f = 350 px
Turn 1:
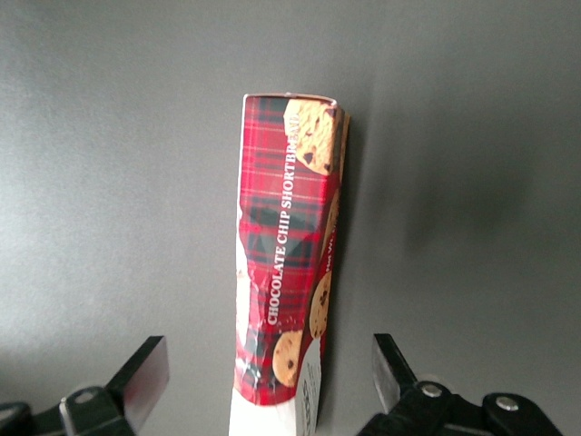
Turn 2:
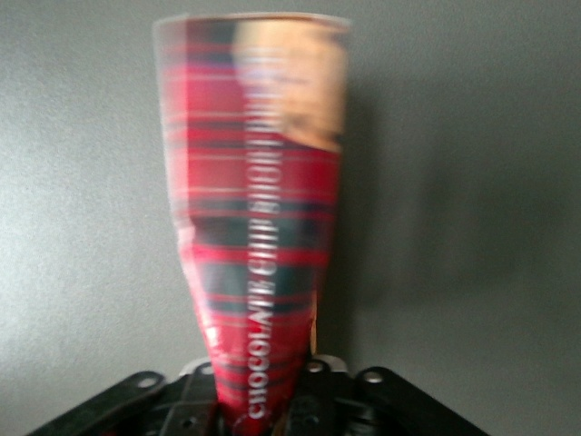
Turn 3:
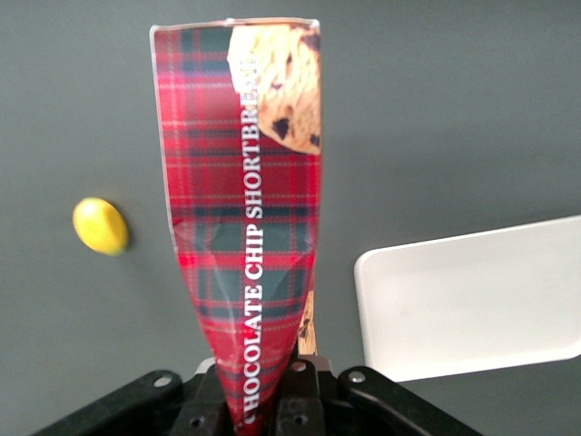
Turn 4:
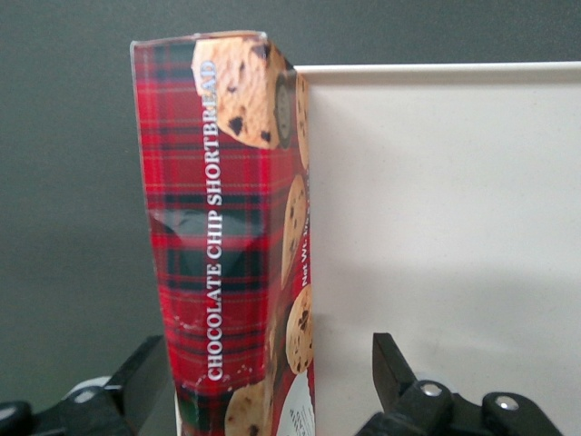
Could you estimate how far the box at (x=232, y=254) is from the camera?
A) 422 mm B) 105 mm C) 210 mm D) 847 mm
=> B
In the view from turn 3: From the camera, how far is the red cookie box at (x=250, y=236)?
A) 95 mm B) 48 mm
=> A
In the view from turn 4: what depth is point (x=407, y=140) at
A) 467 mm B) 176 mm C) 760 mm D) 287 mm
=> B
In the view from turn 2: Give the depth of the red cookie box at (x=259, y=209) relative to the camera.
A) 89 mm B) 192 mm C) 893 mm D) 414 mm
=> A
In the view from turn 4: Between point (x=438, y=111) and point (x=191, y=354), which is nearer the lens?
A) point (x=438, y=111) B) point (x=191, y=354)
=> B
